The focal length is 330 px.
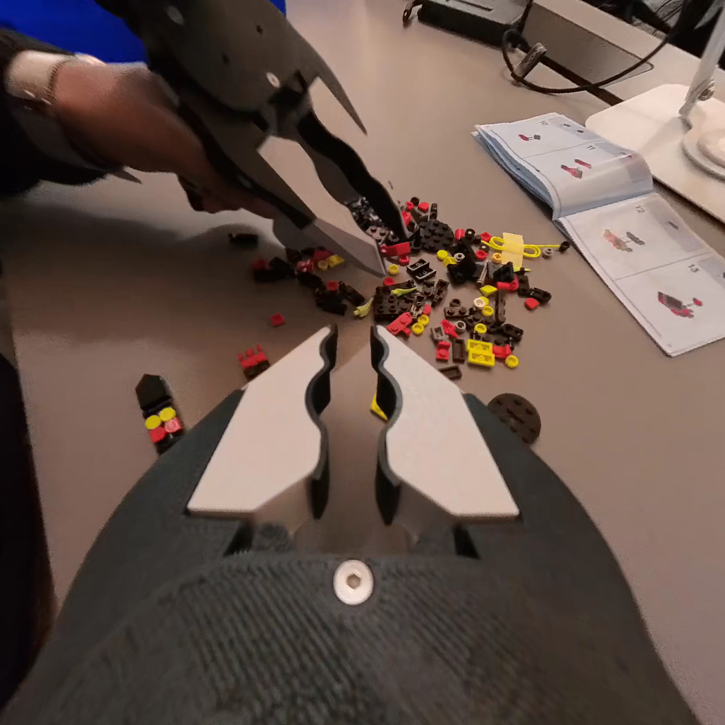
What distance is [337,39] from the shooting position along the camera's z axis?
1.313 ft

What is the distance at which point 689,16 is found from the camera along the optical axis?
50.78 inches

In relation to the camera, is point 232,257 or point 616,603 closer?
point 616,603

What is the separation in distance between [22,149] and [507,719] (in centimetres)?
30.2

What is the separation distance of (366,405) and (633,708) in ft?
0.54

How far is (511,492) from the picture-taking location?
2.69 inches

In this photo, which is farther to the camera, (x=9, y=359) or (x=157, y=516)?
(x=9, y=359)

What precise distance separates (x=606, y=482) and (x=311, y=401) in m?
0.19

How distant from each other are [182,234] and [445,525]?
0.28 metres

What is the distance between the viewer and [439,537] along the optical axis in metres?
0.06

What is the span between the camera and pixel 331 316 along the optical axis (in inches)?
9.02

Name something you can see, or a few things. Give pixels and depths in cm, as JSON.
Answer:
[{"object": "black round plate", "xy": [513, 415], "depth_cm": 19.9}, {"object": "open instruction booklet", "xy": [623, 220], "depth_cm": 27.3}, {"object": "black box", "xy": [472, 9], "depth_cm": 39.5}]

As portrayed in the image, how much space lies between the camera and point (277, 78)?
15.8 centimetres

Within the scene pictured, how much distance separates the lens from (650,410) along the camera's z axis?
0.21m

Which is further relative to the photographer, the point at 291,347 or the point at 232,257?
the point at 232,257

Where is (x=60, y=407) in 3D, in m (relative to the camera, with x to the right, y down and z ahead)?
(-0.183, 0.027, 0.194)

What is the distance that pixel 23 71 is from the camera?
156mm

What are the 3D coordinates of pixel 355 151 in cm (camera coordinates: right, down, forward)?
(-0.4, -12.6, 19.2)
